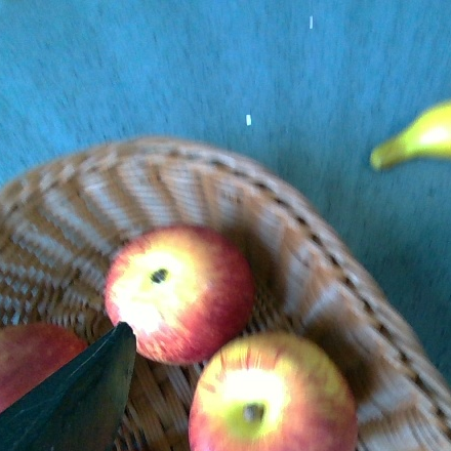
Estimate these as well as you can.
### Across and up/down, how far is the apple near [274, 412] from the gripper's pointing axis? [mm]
left by 3 millimeters / down by 61 millimeters

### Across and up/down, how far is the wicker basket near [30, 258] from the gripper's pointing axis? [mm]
left by 144 millimeters / down by 55 millimeters

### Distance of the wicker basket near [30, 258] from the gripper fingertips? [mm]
201 millimeters

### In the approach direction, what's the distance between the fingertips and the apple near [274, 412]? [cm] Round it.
3 centimeters

